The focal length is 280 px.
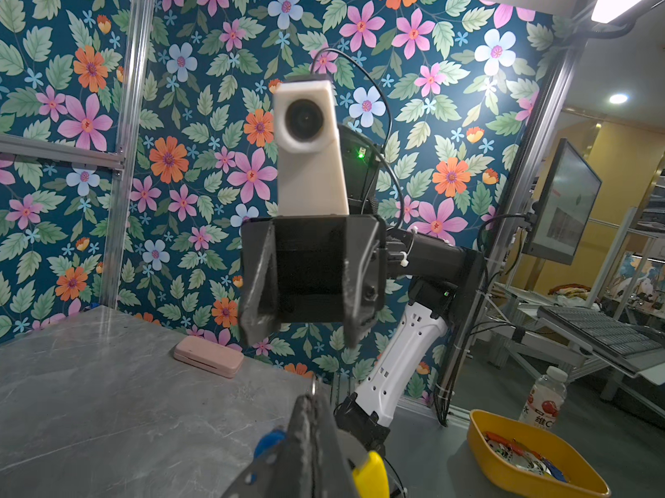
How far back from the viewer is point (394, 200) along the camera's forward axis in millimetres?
733

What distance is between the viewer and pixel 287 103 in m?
0.156

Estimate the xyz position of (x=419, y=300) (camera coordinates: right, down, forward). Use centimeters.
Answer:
(15.3, 8.7, 50.7)

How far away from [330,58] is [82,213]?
2.418 feet

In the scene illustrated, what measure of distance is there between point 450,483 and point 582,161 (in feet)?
2.207

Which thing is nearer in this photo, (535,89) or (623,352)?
(623,352)

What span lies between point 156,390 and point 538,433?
898 millimetres

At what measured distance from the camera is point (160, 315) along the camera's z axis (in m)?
0.830

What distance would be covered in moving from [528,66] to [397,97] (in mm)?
292

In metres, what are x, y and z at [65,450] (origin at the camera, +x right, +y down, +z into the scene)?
(-0.415, 0.292, 0.399)

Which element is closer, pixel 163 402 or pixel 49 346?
pixel 163 402

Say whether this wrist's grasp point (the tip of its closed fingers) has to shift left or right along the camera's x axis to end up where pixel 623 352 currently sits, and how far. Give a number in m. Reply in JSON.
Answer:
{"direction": "right", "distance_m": 0.472}

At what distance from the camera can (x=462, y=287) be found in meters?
0.477

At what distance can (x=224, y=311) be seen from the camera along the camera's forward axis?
32.12 inches

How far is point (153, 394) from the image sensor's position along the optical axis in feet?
1.791

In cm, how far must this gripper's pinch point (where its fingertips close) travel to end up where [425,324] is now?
43.1

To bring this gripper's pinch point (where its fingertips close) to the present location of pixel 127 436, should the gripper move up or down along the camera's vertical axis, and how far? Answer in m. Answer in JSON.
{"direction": "down", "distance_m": 0.250}

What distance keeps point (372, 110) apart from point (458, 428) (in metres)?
0.794

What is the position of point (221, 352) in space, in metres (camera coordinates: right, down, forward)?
(-0.285, 0.248, 0.690)

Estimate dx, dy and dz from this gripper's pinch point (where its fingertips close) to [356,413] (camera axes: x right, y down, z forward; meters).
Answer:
(0.045, 0.207, 0.375)

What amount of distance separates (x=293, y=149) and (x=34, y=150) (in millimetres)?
687

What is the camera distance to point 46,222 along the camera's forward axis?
603mm

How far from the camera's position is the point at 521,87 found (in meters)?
0.677

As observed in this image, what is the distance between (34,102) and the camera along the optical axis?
20.62 inches
